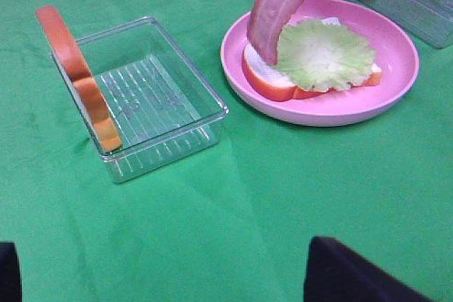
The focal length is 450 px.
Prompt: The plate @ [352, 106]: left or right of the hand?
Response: Right!

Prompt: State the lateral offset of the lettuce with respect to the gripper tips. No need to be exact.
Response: It comes to 19 cm right.

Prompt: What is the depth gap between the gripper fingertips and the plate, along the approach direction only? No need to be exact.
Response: The plate is 37 cm ahead.

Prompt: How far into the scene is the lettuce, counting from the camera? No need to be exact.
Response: The lettuce sits about 51 cm away.

